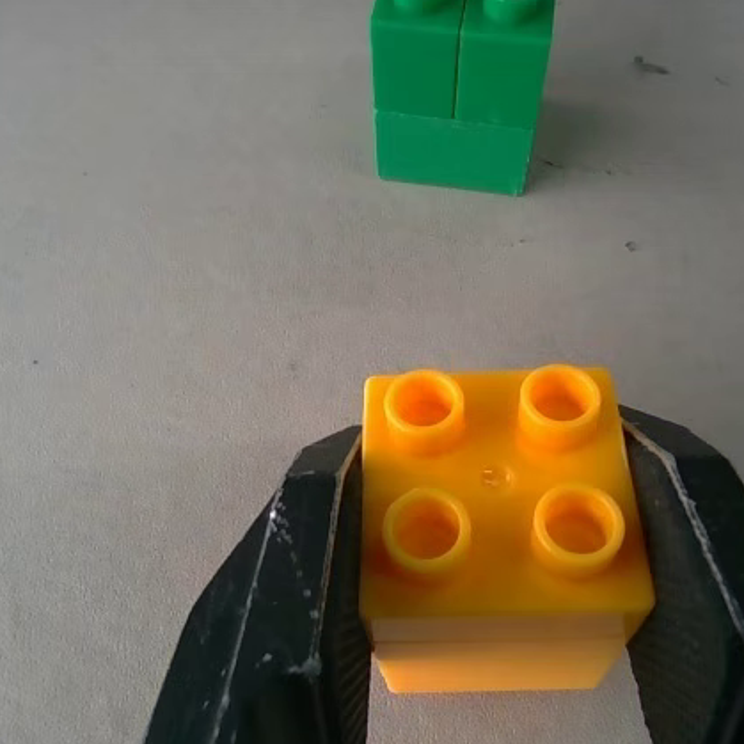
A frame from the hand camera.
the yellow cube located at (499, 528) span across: 3.1 cm
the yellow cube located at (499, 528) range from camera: 8.0 cm
